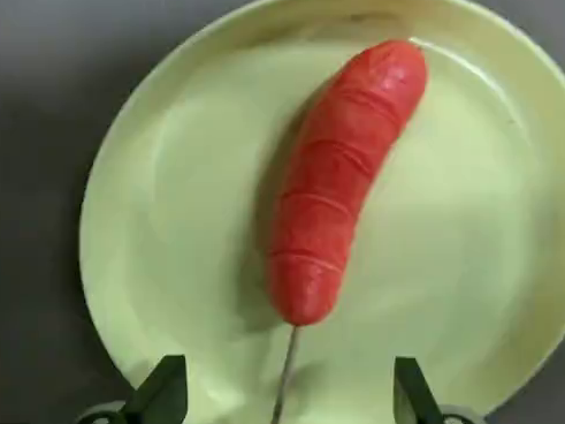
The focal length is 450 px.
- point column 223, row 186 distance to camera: 16cm
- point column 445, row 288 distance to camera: 18cm
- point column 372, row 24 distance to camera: 15cm
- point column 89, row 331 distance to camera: 18cm
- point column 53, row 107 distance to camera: 15cm
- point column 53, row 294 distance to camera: 18cm
